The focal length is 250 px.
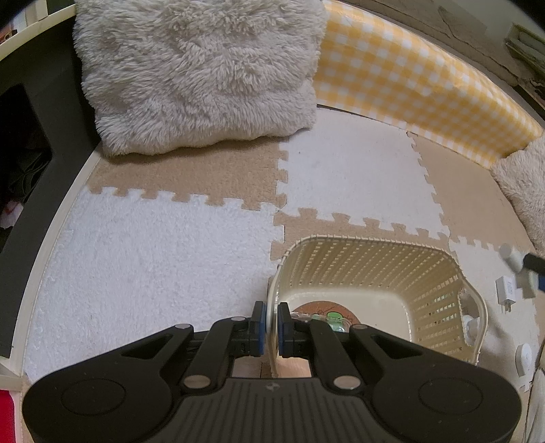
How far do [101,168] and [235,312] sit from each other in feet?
1.012

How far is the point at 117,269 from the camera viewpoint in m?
0.257

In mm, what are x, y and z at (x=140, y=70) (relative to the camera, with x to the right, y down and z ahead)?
(-157, -215, 219)

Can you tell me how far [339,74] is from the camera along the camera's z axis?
392 millimetres

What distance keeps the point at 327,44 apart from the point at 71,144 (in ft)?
1.495

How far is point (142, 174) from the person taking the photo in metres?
0.324

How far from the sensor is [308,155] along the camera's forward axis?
0.385 m

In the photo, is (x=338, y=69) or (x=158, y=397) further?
(x=338, y=69)

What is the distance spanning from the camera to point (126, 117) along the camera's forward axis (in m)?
0.269

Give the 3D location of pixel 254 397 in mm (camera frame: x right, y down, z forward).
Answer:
(-4, 35, 53)

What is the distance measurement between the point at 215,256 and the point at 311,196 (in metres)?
0.156

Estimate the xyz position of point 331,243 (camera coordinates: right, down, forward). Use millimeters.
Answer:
(50, -4, 209)

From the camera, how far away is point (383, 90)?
0.403 m

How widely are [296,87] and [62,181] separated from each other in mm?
379

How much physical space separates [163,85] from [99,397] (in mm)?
325

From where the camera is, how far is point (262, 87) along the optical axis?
0.939 feet

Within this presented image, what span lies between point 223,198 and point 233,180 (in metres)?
0.035

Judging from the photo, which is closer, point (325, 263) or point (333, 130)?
point (325, 263)

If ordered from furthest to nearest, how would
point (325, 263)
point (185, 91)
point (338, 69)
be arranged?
point (338, 69) → point (185, 91) → point (325, 263)

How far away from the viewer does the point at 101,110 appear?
0.840ft

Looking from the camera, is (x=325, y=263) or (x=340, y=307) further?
(x=340, y=307)

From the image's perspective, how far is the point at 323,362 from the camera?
6.9 centimetres

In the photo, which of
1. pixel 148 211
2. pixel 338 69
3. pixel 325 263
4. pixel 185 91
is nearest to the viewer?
pixel 325 263
